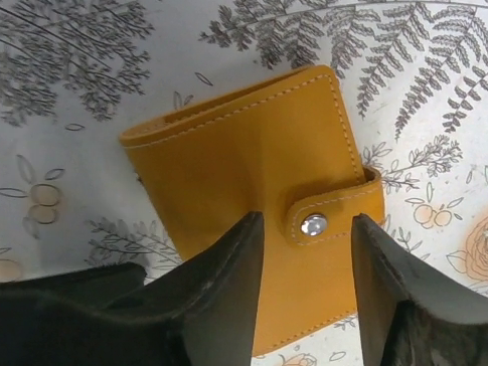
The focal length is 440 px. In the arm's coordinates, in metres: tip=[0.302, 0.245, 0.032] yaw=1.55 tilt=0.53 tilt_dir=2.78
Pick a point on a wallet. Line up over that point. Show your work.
Wallet: pixel (253, 152)
Going straight down, the gripper lands at: (303, 214)
Error right in the image ≈ -0.016 m
Error up in the image ≈ 0.024 m
Image right, in the arm's axes = (cos(yaw), sin(yaw)) = (cos(1.55), sin(1.55)) = (0.021, 1.000)
Image up, in the arm's axes = (-sin(yaw), cos(yaw)) = (-1.000, 0.021)
Move = error right * image right + error up * image up = -0.016 * (0.021, 1.000) + 0.024 * (-1.000, 0.021) = (-0.024, -0.015) m
Target = tip + move = (0.302, 0.245) + (-0.024, -0.015) = (0.278, 0.230) m
Length of the move = sqrt((-0.024)^2 + (-0.015)^2) = 0.028 m
Lined up to begin with (within 0.02 m)? 0.028 >= 0.02, so no
